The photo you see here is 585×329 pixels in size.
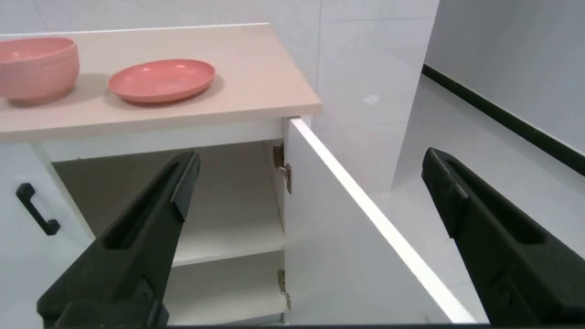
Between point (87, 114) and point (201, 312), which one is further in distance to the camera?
point (201, 312)

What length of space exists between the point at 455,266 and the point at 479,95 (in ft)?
3.927

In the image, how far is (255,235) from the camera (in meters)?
0.702

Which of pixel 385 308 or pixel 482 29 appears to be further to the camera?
pixel 482 29

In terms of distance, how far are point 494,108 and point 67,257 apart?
204.1 centimetres

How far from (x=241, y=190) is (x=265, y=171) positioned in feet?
0.319

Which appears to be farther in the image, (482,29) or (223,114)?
(482,29)

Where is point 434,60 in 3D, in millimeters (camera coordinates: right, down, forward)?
(1029, -735, 2089)

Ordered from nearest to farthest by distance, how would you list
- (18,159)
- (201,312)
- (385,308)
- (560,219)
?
(385,308) < (18,159) < (201,312) < (560,219)

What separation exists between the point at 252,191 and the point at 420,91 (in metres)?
1.592

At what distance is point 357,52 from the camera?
3.414 feet

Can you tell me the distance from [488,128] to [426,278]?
1.763 m

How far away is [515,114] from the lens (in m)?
1.599

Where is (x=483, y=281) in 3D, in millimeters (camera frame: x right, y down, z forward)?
(56, 34, 85)

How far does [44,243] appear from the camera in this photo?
54.2cm

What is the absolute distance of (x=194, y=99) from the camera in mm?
475

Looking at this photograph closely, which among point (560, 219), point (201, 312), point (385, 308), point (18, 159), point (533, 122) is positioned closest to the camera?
point (385, 308)

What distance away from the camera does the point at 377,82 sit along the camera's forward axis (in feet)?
3.692

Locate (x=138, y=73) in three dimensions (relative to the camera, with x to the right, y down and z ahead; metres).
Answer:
(-0.269, -0.163, 0.532)

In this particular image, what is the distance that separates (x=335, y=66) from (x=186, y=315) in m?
0.915

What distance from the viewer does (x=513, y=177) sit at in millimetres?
1385

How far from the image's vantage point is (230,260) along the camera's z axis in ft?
2.993

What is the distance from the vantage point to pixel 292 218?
58.6 centimetres
